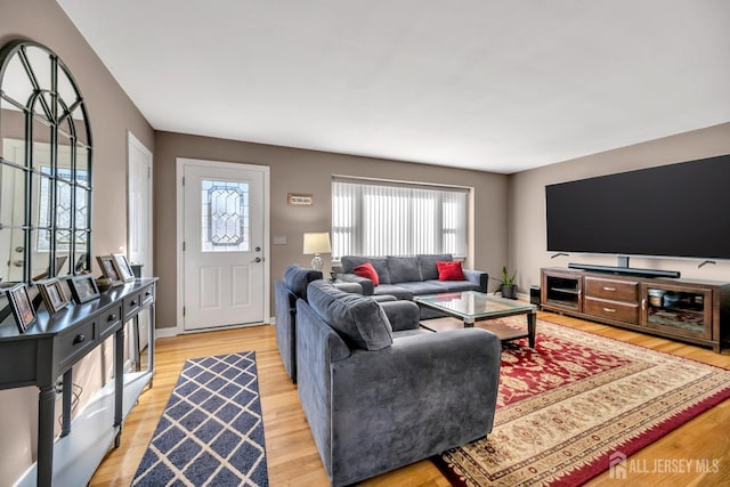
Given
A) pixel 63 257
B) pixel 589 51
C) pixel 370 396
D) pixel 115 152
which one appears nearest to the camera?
pixel 370 396

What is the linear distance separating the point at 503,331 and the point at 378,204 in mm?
2609

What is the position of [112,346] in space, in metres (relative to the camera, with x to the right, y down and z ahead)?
(-1.88, 0.77, 2.28)

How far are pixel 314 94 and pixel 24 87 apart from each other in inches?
70.8

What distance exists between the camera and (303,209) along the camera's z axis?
14.0ft

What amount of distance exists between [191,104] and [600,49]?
332cm

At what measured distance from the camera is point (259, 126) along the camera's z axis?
3416 mm

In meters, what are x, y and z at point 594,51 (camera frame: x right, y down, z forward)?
(1.55, -1.29, 2.06)

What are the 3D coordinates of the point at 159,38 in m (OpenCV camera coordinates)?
(-1.31, -1.30, 1.94)

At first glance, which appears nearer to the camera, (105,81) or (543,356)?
(105,81)

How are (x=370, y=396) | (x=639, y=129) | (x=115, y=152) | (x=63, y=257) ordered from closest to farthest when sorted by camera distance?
1. (x=370, y=396)
2. (x=63, y=257)
3. (x=115, y=152)
4. (x=639, y=129)

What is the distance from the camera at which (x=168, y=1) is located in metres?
1.63

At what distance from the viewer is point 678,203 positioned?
3.40 meters

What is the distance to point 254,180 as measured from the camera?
396 centimetres

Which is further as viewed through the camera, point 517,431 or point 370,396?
point 517,431

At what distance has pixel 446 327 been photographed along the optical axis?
321cm

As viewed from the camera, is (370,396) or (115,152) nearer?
(370,396)

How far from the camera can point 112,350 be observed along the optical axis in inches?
89.4

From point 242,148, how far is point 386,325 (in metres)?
3.40

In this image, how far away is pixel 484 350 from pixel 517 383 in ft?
3.58

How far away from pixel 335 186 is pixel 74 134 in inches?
122

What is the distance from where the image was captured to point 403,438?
1.44m

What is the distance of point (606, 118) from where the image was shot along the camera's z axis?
3.19 meters
